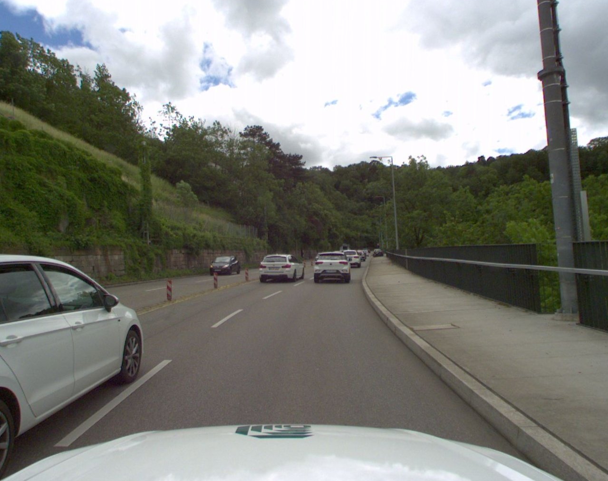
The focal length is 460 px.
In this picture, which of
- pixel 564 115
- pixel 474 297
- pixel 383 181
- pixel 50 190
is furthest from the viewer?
pixel 383 181

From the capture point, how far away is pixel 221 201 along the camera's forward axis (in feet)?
217

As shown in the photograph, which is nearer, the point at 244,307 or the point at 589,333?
the point at 589,333

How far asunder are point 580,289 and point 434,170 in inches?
1495

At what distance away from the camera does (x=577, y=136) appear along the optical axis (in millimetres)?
8433

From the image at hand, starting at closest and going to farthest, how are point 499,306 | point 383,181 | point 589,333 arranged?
point 589,333 < point 499,306 < point 383,181

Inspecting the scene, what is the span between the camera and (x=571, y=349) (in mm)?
5911

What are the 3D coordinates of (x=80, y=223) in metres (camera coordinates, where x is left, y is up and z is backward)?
(11.41, 0.85, -22.44)

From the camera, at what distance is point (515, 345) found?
632cm

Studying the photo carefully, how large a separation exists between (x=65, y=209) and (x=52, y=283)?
1940 cm

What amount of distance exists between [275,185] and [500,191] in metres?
34.8

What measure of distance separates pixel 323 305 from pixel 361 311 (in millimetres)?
1702

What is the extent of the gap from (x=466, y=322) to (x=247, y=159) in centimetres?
5807

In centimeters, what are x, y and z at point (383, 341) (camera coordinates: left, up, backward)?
(-131, -169, -794)

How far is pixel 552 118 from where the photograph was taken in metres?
8.45

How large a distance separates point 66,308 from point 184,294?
45.1ft

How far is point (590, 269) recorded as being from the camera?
6.99 m

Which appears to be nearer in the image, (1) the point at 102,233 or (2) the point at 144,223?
(1) the point at 102,233

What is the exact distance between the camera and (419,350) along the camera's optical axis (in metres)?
6.79

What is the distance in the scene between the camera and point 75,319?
13.5ft

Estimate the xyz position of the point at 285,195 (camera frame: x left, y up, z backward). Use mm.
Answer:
(3501, 7534, -78424)

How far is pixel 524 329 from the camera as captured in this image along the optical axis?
7433mm

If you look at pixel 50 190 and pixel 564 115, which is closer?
pixel 564 115
